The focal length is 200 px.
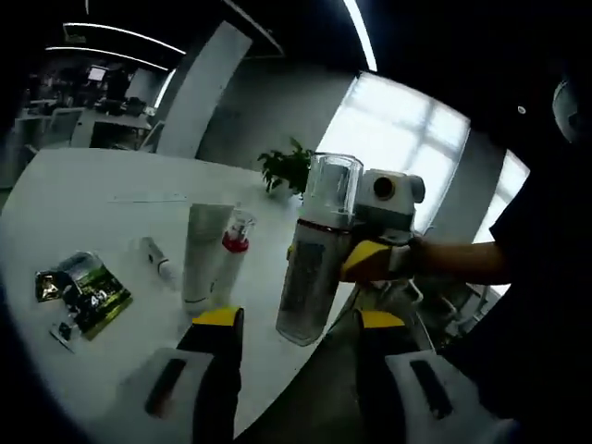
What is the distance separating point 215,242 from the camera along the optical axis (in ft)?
0.744

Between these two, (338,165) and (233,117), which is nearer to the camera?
(338,165)

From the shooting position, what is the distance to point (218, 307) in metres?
0.297

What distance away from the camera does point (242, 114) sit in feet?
10.052

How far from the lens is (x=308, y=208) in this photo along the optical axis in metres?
0.106

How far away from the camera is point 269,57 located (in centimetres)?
282.0

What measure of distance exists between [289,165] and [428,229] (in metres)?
1.955

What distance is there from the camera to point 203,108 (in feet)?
7.827

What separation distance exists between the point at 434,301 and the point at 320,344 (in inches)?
73.81

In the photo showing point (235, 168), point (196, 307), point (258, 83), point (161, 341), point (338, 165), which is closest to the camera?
point (338, 165)

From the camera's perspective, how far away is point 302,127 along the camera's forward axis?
265.5 cm

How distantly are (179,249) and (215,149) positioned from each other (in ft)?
11.780

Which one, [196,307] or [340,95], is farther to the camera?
[340,95]

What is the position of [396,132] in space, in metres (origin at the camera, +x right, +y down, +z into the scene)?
(1.260, -1.156, 2.136)

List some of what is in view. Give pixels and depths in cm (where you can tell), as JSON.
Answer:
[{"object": "potted plant", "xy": [289, 166], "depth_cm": 102.9}, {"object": "small red-collared bottle", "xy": [231, 257], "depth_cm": 26.6}, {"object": "small white stick", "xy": [157, 261], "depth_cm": 27.5}, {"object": "white table", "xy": [83, 203]}, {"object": "white foam-pump bottle", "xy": [314, 250], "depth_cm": 10.2}, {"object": "green sachet", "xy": [88, 294]}]

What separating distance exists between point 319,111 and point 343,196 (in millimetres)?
2922

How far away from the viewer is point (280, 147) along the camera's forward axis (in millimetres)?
2816

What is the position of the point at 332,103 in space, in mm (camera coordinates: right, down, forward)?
(479, -1725, 2450)
